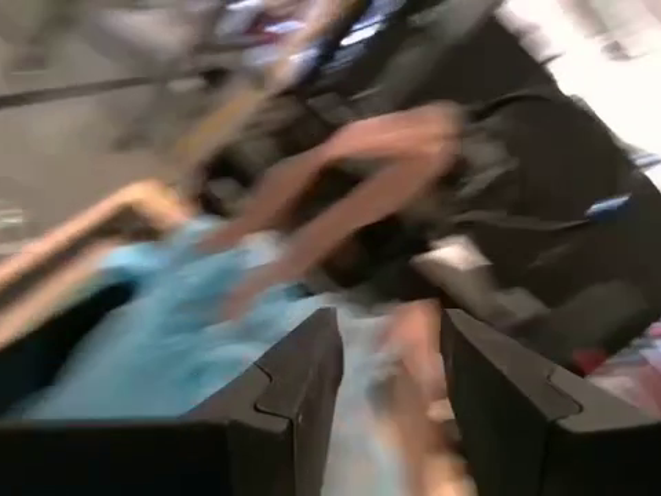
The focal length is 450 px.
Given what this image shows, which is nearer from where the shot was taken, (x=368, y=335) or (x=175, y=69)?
(x=368, y=335)

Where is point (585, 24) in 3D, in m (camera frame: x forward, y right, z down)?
(3.051, 1.812, -1.589)

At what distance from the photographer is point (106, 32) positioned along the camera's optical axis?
228.4 centimetres

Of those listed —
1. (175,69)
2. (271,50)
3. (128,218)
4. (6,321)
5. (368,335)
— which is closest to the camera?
(368,335)

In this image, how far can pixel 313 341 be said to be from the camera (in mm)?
84

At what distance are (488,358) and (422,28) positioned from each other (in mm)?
1153

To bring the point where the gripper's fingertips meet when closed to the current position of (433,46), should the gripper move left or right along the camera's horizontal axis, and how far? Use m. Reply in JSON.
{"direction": "right", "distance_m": 0.210}

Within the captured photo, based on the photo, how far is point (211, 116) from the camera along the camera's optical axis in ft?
9.615

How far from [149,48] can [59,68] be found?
1.596 ft

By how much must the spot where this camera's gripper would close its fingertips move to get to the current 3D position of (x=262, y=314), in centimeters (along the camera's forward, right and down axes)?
(11.1, -4.9, 1.2)

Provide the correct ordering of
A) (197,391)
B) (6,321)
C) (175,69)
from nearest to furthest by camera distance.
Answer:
(197,391) < (6,321) < (175,69)

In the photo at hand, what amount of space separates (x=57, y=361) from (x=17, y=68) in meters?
2.481

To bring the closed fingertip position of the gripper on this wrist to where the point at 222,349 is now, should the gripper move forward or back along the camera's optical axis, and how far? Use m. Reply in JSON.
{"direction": "forward", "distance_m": 0.100}

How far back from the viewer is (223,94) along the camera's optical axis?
2.968 m

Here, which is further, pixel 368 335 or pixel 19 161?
pixel 19 161

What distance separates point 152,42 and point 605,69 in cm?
298.0

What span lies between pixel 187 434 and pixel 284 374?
0.121 feet

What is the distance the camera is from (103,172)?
2008mm

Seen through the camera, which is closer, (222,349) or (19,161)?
(222,349)

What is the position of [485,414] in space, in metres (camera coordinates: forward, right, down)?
(0.079, 0.028, 0.030)

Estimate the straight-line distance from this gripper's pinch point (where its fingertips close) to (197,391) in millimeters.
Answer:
126

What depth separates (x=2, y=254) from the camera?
1.386 meters

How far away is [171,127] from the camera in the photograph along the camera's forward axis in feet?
8.990

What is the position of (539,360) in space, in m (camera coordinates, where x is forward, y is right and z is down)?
(0.073, 0.035, 0.019)

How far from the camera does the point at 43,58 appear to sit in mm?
2275

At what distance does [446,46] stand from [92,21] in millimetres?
2064

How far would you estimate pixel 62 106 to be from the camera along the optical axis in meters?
2.159
